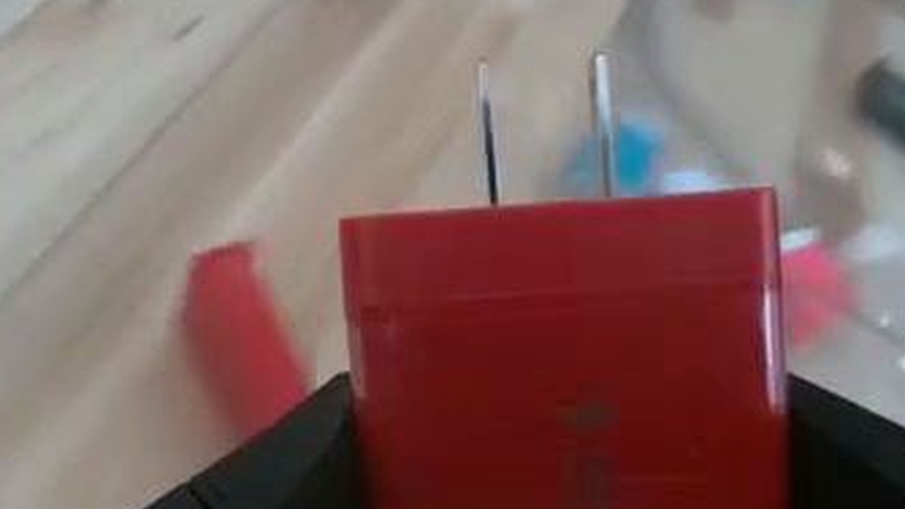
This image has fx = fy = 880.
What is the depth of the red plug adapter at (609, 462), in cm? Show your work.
Real size ~ 4.3 cm
Edge pixels: (367, 480), (786, 449)
Size in pixels = sqrt((786 - 367)**2 + (480 - 449)**2) = 420 px
Distance = focal length * real size / size in pixels = 880 * 4.3 / 420 = 9.0 cm
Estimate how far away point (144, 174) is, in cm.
26.1
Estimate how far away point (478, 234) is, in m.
0.09
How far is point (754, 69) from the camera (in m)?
0.43
